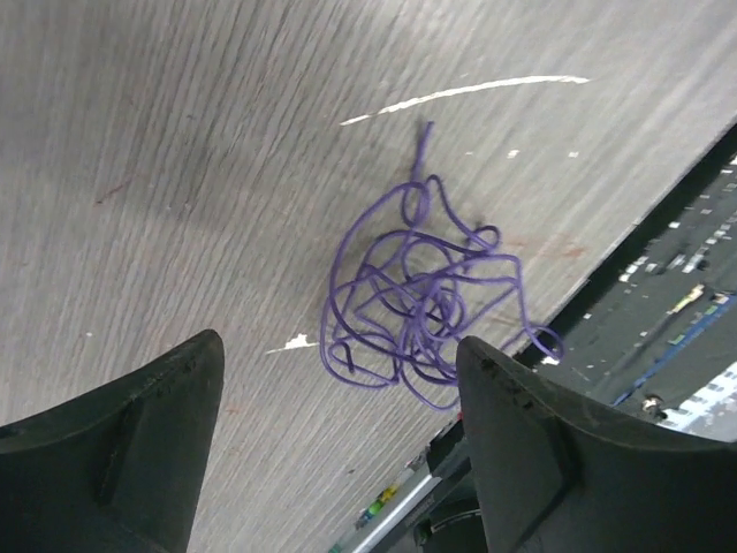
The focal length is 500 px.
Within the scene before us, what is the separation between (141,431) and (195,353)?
1.34 inches

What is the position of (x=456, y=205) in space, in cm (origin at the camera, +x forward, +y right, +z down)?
(18.5, 3.2, -2.6)

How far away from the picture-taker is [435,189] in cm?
17.8

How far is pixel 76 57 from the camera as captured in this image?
133mm

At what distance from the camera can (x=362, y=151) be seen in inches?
6.50

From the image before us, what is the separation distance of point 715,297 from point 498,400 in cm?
18.6

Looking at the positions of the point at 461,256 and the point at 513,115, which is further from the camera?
the point at 461,256

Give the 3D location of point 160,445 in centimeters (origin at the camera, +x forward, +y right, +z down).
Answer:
(9.7, -4.1, 3.4)

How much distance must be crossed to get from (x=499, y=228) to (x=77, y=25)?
0.151 metres

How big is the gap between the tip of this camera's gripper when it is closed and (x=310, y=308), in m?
0.055

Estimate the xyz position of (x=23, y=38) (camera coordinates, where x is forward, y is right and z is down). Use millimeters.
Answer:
(128, -92, -64)

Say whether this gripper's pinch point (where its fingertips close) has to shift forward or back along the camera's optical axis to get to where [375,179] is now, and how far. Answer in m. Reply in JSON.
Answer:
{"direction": "forward", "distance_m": 0.023}

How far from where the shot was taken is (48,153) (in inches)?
5.81

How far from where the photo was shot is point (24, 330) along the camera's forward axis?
0.605ft

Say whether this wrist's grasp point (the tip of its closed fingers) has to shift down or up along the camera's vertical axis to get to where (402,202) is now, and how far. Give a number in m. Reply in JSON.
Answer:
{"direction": "up", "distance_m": 0.045}

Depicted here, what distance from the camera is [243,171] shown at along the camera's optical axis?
16.2cm

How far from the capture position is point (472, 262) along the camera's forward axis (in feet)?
0.660

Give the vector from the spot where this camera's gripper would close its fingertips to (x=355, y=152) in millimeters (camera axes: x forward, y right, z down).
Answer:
(16, 5, -60)

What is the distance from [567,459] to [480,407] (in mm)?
47

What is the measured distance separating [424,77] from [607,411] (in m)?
0.110

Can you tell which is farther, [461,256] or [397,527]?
[397,527]

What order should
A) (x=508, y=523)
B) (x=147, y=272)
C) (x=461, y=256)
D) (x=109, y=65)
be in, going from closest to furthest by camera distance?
(x=508, y=523)
(x=109, y=65)
(x=147, y=272)
(x=461, y=256)

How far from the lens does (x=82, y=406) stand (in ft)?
0.282

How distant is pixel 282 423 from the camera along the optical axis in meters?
0.244

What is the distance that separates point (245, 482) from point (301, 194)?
0.178m

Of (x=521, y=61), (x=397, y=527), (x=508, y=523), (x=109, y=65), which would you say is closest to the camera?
(x=508, y=523)

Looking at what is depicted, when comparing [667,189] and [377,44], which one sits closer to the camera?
[377,44]
